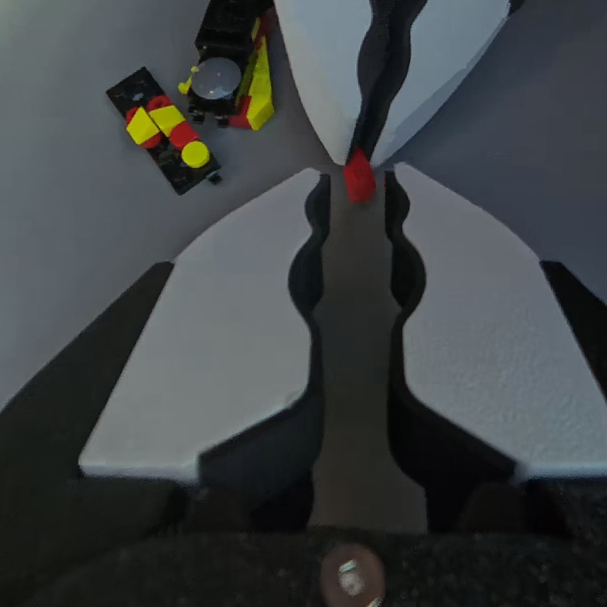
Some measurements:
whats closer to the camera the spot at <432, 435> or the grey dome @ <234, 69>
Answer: spot at <432, 435>
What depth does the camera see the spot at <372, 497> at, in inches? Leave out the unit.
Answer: 5.8
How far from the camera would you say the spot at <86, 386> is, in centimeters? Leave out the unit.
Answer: 7.9
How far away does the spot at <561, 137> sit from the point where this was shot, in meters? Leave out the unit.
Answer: 0.153
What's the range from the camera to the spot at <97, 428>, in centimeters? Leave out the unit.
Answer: 7.4
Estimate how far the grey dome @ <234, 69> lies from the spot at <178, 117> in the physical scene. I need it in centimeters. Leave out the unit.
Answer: 2.4
